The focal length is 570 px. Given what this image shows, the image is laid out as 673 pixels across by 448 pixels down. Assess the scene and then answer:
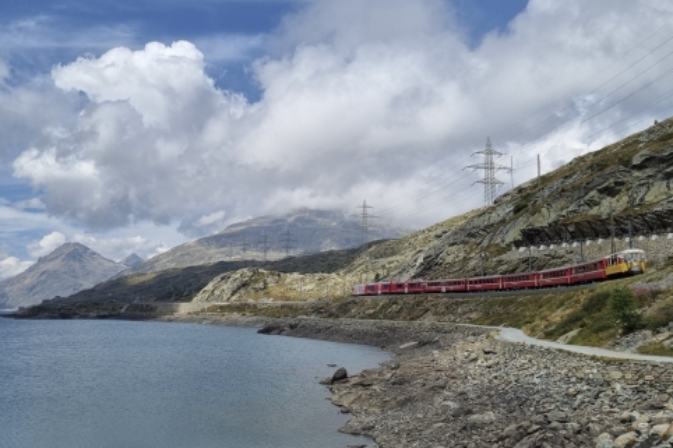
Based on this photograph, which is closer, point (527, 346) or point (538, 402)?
point (538, 402)

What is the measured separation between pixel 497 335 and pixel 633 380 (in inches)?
1285

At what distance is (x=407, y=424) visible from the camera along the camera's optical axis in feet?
111

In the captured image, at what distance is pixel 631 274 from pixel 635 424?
5196cm

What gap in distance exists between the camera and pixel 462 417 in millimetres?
31280

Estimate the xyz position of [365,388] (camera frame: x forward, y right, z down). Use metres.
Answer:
(47.02, 2.31, 13.49)

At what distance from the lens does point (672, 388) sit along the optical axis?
24.8 meters

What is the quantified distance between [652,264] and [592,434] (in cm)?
5990

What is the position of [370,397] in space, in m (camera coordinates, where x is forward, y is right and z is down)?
(43.37, 2.56, 13.07)

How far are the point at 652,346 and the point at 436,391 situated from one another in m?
13.8

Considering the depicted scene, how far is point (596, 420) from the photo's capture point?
78.7 feet

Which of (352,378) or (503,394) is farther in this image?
(352,378)

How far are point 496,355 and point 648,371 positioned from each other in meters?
20.5

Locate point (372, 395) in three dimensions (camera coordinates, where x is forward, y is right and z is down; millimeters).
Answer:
(43689, 2680, 13059)

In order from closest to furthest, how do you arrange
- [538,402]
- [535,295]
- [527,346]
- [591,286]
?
[538,402] < [527,346] < [591,286] < [535,295]

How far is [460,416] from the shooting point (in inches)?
1252

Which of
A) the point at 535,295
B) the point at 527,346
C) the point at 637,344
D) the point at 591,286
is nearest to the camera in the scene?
the point at 637,344

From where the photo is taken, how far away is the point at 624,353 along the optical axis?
3542cm

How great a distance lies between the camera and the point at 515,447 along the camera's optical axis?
941 inches

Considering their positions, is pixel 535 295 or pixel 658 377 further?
pixel 535 295

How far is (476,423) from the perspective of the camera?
29.3 meters

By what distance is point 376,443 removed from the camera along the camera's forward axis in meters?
32.1

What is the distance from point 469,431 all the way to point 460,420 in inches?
98.8
